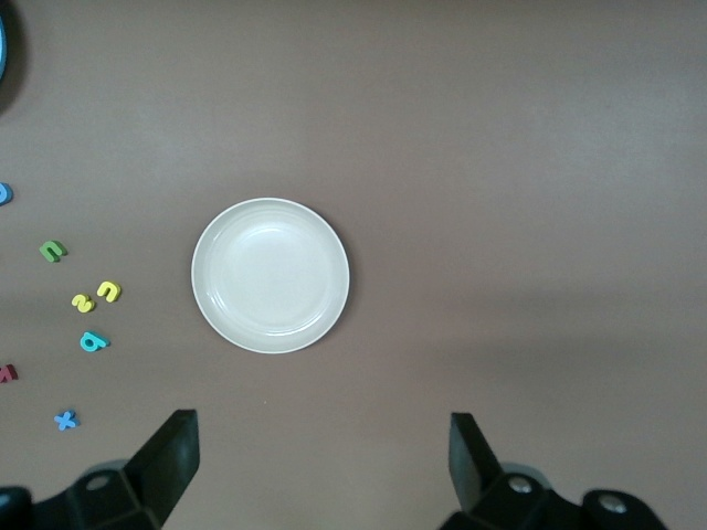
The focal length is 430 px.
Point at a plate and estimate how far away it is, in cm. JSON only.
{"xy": [268, 264], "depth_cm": 55.3}
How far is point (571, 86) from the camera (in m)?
0.519
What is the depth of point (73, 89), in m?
0.527
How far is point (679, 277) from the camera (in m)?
0.552
